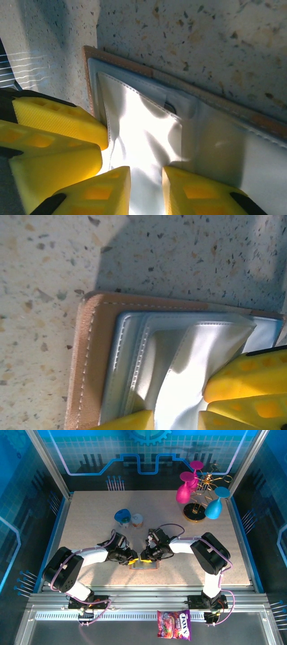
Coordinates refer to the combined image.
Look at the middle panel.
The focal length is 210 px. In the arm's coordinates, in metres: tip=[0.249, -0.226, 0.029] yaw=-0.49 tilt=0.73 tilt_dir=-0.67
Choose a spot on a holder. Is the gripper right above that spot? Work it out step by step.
Holder: at (86, 377)
Spot straight below the gripper: (160, 407)
Error right in the picture ≈ -0.026 m
Error up in the picture ≈ 0.032 m
Picture right, in the arm's axes = (cos(yaw), sin(yaw)) = (cos(-0.49), sin(-0.49)) = (0.882, -0.471)
Picture up, in the arm's axes = (-sin(yaw), cos(yaw)) = (0.471, 0.882)
Move = error right · picture right + error up · picture up = -0.026 · (0.882, -0.471) + 0.032 · (0.471, 0.882) = (-0.008, 0.040) m
Goal = tip + move = (0.249, -0.226) + (-0.008, 0.040) = (0.241, -0.186) m
Distance to move = √((-0.008)² + 0.040²) = 0.041 m
Lined up (within 0.02 m)? 0.041 ≥ 0.02, so no
